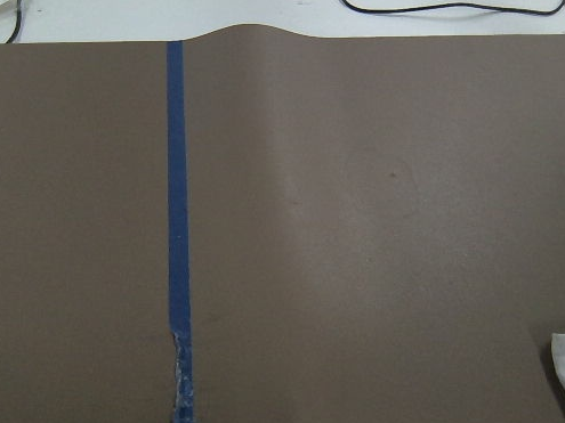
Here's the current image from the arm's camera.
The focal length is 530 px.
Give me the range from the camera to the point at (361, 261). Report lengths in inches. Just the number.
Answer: 10.7
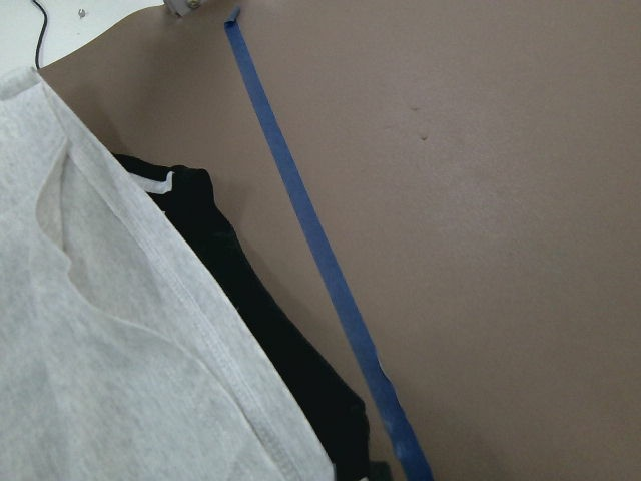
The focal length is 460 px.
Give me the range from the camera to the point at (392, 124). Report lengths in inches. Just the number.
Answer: 9.9
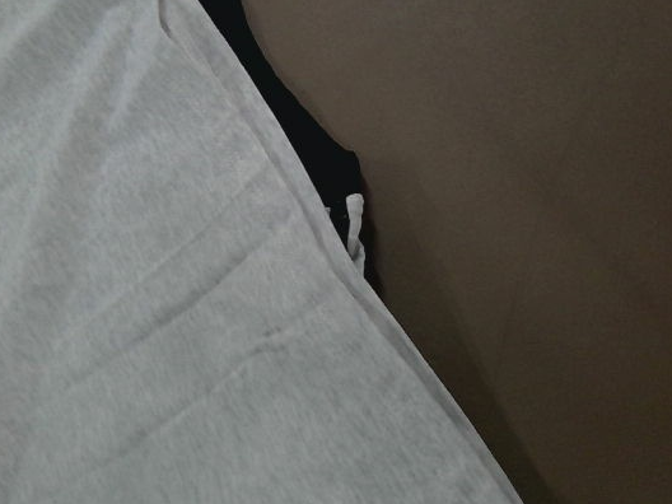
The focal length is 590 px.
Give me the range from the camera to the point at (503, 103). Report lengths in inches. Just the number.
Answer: 9.9
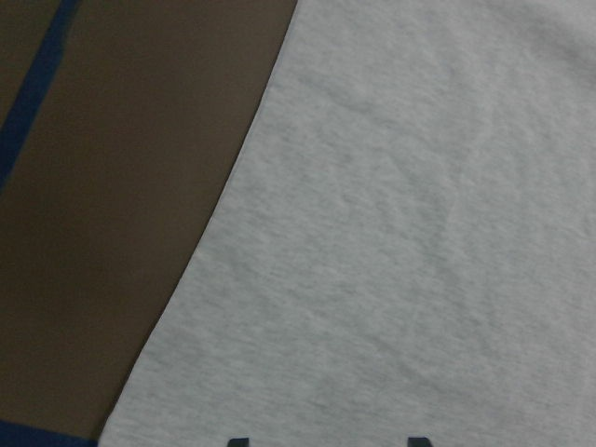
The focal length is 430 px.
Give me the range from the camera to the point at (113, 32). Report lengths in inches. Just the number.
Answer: 7.6
